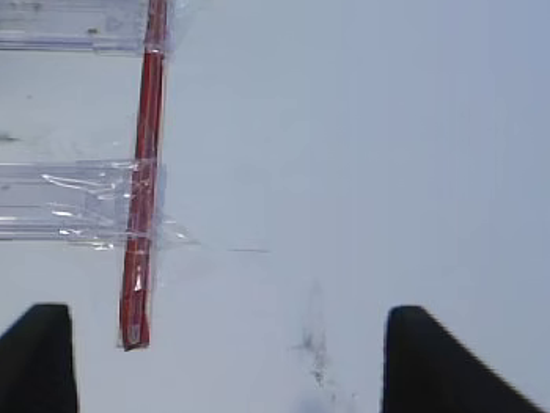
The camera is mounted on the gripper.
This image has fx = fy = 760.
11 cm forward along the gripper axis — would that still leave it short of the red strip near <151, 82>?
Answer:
yes
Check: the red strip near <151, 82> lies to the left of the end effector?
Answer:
yes
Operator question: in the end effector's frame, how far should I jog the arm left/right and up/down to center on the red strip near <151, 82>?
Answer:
left: 3.5 cm / down: 2.5 cm
